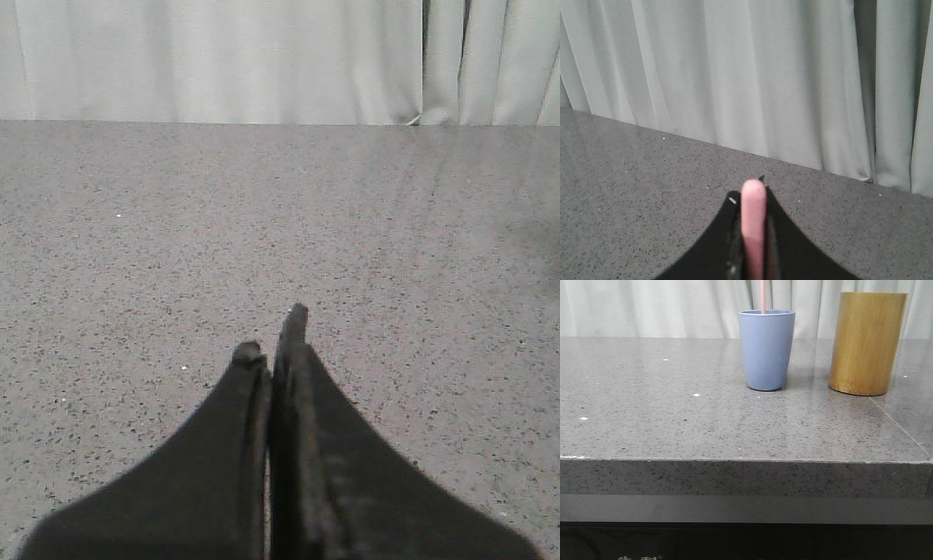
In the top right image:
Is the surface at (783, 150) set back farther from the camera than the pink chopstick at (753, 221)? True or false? True
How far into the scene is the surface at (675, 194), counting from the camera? The surface at (675, 194) sits about 51.4 centimeters away.
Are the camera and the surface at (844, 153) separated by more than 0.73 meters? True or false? False
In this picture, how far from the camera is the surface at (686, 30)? About 57.4 centimeters.
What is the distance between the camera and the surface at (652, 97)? Somewhere near 70.6 centimeters.
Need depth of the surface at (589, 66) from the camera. The surface at (589, 66) sits about 80.3 centimeters away.
